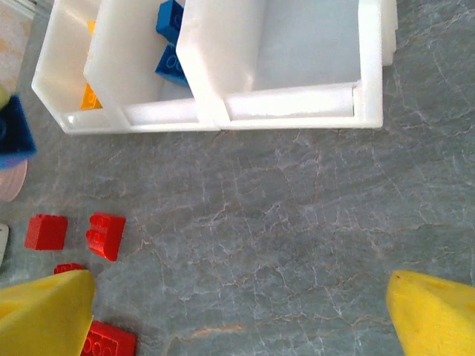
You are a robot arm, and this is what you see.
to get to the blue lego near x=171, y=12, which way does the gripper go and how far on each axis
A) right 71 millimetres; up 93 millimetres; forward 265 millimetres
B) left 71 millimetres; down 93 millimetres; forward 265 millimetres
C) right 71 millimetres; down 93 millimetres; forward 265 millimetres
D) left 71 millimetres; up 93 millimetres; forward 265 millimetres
D
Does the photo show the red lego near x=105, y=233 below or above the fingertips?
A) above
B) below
A
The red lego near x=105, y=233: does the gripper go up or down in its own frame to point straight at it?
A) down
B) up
A
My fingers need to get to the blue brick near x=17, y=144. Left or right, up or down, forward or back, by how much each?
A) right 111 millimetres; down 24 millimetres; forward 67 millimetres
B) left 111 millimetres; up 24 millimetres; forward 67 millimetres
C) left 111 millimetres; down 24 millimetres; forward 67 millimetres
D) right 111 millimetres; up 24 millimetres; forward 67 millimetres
B
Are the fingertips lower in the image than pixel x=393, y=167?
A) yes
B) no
A
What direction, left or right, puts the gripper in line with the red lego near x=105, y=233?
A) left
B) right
A
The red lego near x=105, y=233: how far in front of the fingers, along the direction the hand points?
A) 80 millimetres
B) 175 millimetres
B
